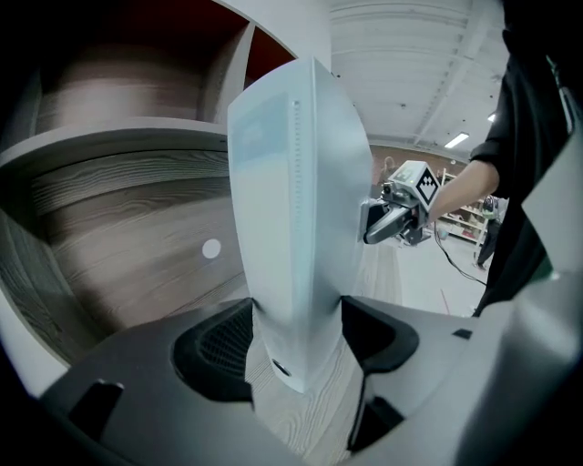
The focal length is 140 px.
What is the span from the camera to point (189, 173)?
0.21 m

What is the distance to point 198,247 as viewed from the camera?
0.27 metres

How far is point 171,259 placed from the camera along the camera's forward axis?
22.5cm

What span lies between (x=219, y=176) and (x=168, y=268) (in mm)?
221

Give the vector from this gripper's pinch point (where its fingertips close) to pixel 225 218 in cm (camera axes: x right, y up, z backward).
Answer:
(-17.7, 8.7, -20.8)

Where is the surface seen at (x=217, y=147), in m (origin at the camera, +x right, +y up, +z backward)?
(-0.138, 0.153, -0.206)

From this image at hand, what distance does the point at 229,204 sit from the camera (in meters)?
0.32

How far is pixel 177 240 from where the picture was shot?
229 mm

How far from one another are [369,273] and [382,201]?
0.881 ft

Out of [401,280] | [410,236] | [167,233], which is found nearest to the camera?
[167,233]

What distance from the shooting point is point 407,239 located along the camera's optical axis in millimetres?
240

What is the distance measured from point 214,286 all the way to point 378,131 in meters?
5.33

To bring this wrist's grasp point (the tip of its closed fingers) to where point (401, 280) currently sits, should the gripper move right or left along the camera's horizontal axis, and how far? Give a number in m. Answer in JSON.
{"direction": "right", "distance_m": 0.359}

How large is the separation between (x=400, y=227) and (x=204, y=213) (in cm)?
39.0

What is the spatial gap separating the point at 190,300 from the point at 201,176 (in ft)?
0.96

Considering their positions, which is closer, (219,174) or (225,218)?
(219,174)

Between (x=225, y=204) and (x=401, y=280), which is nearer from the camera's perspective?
(x=225, y=204)

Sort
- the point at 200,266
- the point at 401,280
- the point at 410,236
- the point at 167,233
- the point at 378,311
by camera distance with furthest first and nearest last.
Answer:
the point at 401,280, the point at 200,266, the point at 410,236, the point at 167,233, the point at 378,311

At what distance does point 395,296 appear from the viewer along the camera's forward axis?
13.05 inches

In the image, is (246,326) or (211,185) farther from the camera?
(211,185)

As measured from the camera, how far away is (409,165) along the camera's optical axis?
0.712 ft

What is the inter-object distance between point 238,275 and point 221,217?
0.18m

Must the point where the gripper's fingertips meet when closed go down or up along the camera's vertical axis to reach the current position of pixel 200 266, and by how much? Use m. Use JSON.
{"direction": "down", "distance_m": 0.027}

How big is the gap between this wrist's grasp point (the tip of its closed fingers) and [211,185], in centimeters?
28.6

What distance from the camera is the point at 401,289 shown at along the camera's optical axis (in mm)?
352

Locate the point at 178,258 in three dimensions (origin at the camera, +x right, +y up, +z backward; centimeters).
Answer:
(-24.4, -5.6, -23.7)

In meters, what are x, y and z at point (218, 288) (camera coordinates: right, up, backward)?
(-0.204, -0.153, -0.329)
